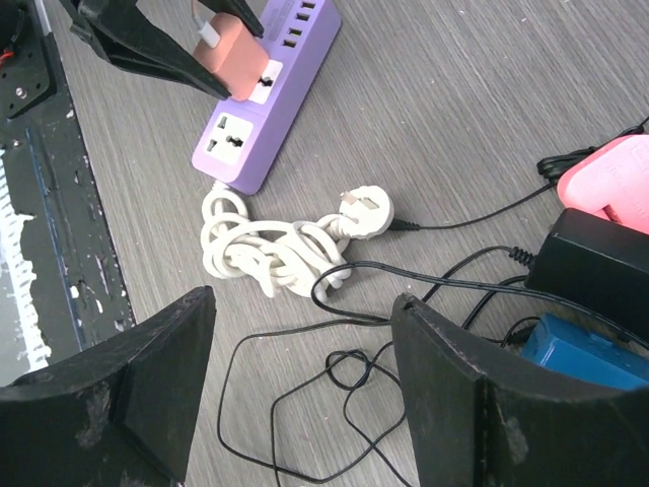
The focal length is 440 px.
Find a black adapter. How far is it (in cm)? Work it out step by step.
Position in the image: (630, 274)
Edges: (602, 315), (639, 232)
Size in pixels = √((639 − 602)² + (315 − 232)²) = 91 px
True size ≈ 4.5 cm
Depth = focal length × true size / size in pixels = 440 × 4.5 / 91 = 21.8 cm
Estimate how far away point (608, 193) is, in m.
0.242
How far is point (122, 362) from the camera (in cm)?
8.5
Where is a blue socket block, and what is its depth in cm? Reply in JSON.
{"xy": [567, 349], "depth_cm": 21.0}
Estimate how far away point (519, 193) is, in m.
0.285
